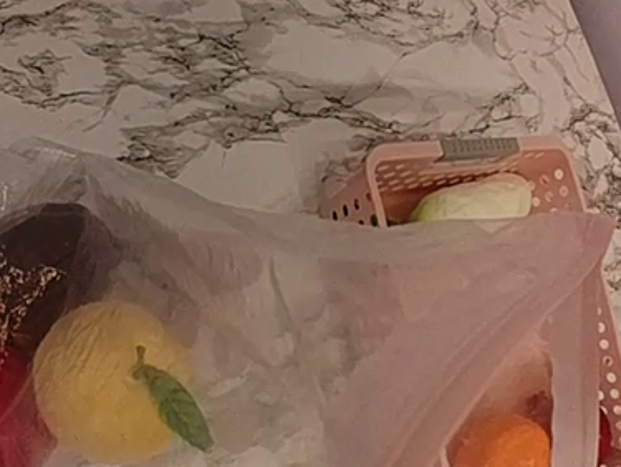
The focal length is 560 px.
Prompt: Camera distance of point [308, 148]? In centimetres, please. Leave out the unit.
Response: 41.1

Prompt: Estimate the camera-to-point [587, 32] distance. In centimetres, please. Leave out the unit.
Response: 67.8

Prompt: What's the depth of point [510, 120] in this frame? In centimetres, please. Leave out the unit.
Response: 52.7

